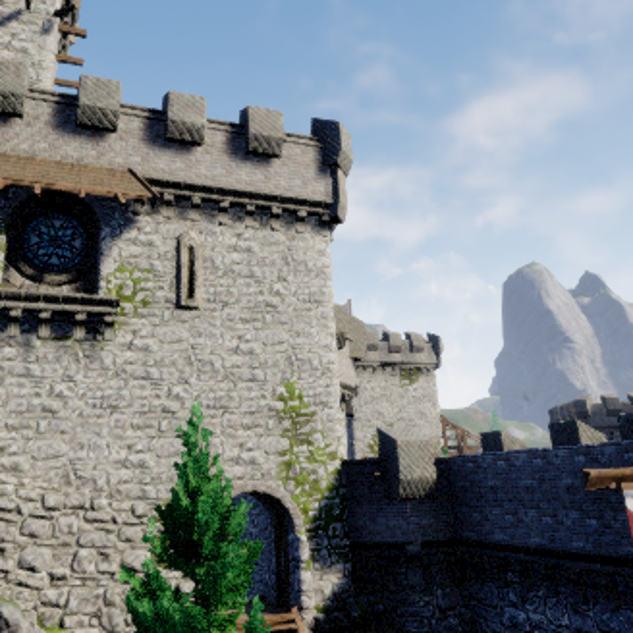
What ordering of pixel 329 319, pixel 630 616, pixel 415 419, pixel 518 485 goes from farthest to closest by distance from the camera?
pixel 415 419 > pixel 329 319 > pixel 518 485 > pixel 630 616

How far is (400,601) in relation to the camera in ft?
67.5

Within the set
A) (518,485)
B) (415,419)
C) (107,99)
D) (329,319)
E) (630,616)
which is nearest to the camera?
(630,616)

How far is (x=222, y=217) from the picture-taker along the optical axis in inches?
855

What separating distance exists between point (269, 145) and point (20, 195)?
28.9 feet

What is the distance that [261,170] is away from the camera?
2248 centimetres

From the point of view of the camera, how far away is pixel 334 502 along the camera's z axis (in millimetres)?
20981

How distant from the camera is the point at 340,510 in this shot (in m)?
21.0

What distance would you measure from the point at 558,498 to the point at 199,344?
11393mm

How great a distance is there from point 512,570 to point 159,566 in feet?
34.1

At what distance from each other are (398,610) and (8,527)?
39.4 feet

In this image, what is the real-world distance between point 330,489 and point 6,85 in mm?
16838

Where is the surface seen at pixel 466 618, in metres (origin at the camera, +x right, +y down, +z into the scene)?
(4.71, 9.59, 21.06)

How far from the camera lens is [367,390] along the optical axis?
59.3 meters

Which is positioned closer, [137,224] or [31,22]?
[137,224]

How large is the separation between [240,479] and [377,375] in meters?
41.1

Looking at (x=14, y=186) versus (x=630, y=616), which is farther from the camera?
(x=14, y=186)

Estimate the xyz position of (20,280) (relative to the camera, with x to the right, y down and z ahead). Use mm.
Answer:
(-9297, -1150, 18760)

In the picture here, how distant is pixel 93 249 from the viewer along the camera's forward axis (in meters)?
20.1

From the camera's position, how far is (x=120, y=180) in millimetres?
19751

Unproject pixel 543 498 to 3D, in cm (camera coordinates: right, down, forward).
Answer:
(609, 487, 1766)

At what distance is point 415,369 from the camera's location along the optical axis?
6212 centimetres

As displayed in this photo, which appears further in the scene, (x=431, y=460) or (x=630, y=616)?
(x=431, y=460)
